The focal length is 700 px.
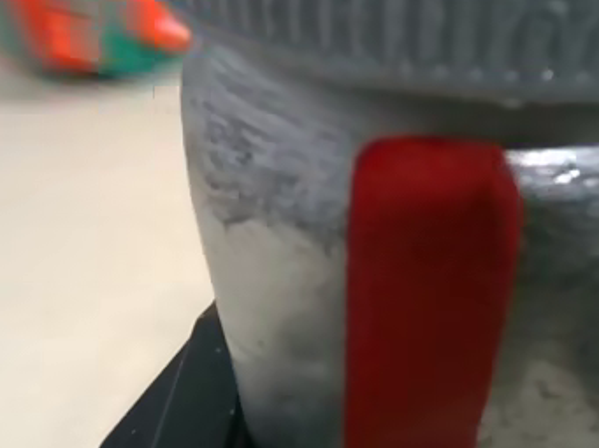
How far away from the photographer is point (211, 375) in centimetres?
6.9

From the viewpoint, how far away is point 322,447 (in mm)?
57

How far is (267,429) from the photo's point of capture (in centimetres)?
6.2

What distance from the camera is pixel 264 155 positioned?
5.6cm

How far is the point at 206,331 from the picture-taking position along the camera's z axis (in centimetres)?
7.4

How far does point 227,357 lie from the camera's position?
0.232 ft

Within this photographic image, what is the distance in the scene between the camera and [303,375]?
5.5 cm

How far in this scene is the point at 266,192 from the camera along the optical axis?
0.184 feet
